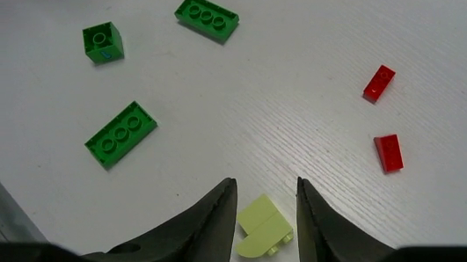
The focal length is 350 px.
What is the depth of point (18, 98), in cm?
36.3
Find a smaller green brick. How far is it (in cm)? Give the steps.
Pixel: (133, 125)
Edges: (95, 157), (146, 113)
Apparent span = √((146 - 95)² + (157 - 113)²) = 67 px
Real span ≈ 6.4 cm
Distance = focal length · real span / apparent span = 350 · 6.4 / 67 = 33.4 cm
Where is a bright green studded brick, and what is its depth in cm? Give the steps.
Pixel: (101, 38)
Edges: (85, 48), (121, 39)
Apparent span = √((121 - 85)² + (48 - 39)²) = 37 px
Real span ≈ 3.7 cm
Distance = focal length · real span / apparent span = 350 · 3.7 / 37 = 35.0 cm
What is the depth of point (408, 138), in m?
0.328
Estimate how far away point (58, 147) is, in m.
0.344
